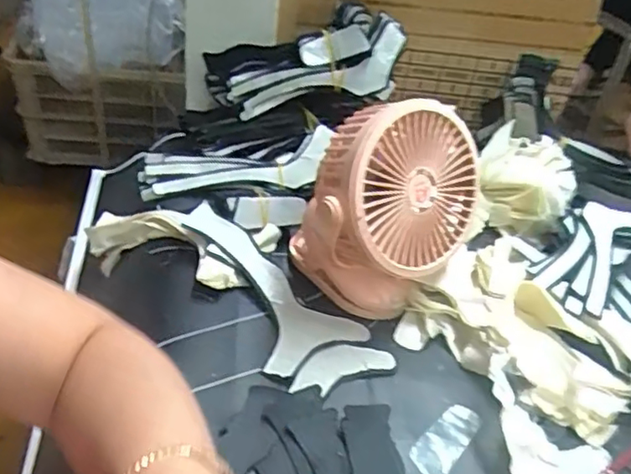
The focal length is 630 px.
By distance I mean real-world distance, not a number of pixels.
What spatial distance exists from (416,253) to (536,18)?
38.3 centimetres

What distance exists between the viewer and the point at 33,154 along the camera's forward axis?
1.63 m

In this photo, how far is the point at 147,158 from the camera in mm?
630

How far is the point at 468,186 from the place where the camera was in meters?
0.49

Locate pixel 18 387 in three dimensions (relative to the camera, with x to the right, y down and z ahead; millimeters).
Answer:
(-139, 70, 287)

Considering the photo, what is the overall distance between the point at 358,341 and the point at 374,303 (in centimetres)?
3.6

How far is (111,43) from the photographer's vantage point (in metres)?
1.49

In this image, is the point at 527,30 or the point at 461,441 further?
the point at 527,30

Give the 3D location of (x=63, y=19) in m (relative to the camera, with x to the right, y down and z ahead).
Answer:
(-0.567, -0.487, 1.422)

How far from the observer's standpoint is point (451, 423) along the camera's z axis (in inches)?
17.32

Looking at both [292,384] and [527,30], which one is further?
[527,30]

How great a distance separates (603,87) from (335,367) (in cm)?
217.3

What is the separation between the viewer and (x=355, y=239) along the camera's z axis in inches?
17.57

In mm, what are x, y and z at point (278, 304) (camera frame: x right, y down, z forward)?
(-30, 55, 511)

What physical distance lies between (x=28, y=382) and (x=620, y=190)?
1.952 ft

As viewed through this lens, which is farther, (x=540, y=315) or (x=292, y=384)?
(x=540, y=315)

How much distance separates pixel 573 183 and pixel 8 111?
214.4cm

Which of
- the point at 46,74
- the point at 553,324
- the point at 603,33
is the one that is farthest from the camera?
the point at 603,33

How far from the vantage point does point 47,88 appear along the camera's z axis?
1485 millimetres

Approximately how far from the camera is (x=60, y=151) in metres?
1.55

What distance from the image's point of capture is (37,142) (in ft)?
5.18

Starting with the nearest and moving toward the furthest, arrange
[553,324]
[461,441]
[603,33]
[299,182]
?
[461,441] → [553,324] → [299,182] → [603,33]

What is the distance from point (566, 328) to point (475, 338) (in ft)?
0.22
